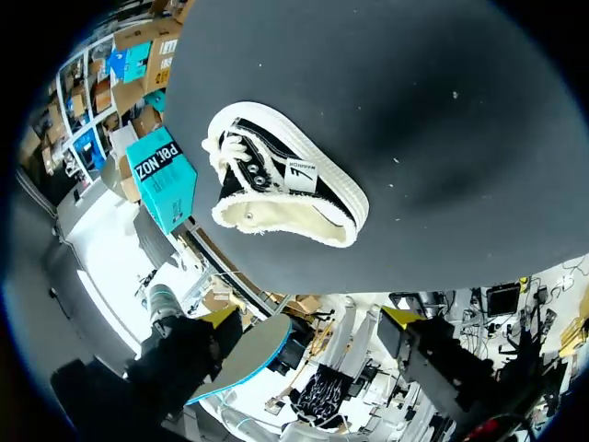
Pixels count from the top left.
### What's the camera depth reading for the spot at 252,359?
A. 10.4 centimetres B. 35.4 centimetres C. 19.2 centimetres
C.

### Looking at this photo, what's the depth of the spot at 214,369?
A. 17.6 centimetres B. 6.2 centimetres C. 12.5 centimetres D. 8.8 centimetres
B.

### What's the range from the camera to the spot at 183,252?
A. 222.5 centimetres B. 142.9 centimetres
B.

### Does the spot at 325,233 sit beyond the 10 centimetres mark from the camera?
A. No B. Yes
B.

